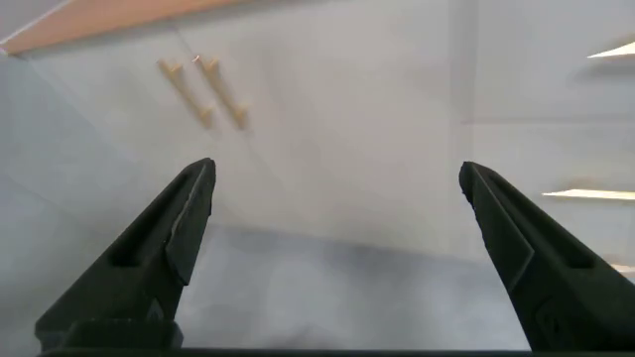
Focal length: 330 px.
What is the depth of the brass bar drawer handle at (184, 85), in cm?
56.2
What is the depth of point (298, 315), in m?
0.899
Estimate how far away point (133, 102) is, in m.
0.669
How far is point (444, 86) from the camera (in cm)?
43.1
